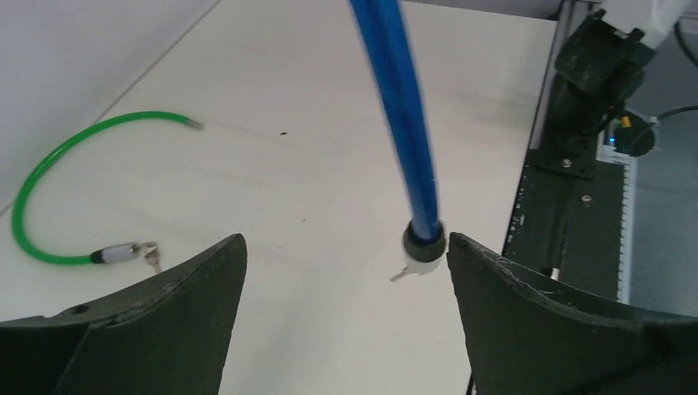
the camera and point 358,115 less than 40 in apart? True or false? true
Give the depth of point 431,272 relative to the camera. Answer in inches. 16.4 in
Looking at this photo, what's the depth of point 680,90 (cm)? 51.6 cm
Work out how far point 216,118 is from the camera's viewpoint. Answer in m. 0.601 m
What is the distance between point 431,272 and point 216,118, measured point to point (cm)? 43.6 cm
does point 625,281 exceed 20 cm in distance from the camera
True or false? true
